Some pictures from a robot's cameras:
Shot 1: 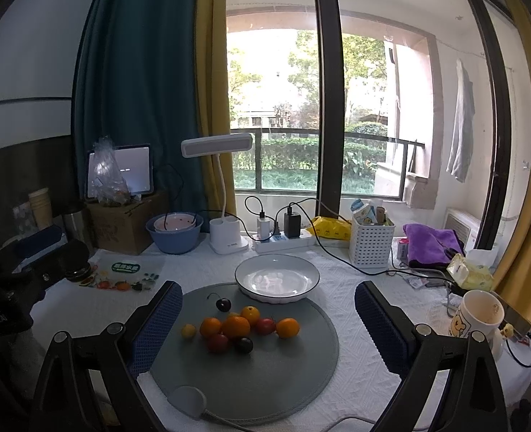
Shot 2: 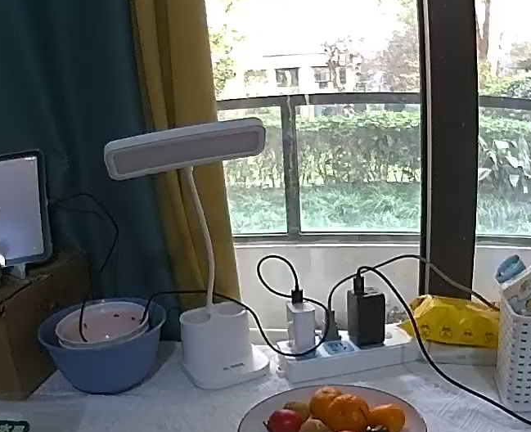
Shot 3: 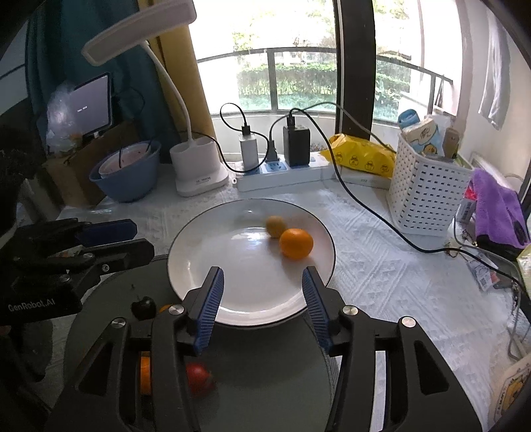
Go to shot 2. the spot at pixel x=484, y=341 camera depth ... 57.2 cm
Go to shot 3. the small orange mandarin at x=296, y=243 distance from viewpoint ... 20.8 cm
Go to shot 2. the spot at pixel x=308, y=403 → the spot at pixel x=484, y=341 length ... 24.5 cm
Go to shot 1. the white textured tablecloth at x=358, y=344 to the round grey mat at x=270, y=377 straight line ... 14.8 cm
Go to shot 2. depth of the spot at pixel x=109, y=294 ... 74.6 cm
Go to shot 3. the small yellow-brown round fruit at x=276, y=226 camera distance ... 24.2 cm
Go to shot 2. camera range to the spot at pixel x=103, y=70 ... 60.9 cm
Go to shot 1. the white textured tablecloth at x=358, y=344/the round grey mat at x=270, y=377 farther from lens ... the white textured tablecloth
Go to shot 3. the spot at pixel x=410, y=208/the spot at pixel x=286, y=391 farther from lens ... the spot at pixel x=410, y=208
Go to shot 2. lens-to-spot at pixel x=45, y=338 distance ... 57.1 cm
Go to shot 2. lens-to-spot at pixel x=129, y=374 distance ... 56.6 cm
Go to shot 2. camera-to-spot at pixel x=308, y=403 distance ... 50.4 cm
